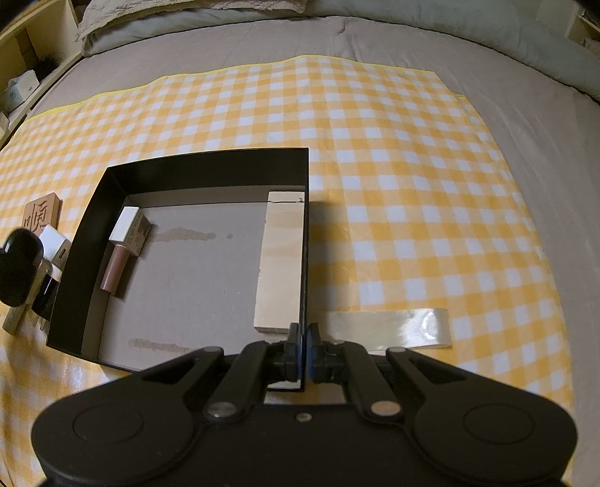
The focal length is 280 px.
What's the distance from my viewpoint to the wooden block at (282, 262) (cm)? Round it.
22 cm
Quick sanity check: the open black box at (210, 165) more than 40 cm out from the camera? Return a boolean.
False
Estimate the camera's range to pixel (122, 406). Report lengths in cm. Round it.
5 cm
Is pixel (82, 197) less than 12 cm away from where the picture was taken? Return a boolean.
False
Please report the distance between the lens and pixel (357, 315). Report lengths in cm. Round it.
22 cm
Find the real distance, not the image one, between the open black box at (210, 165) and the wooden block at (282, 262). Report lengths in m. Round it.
0.11 m
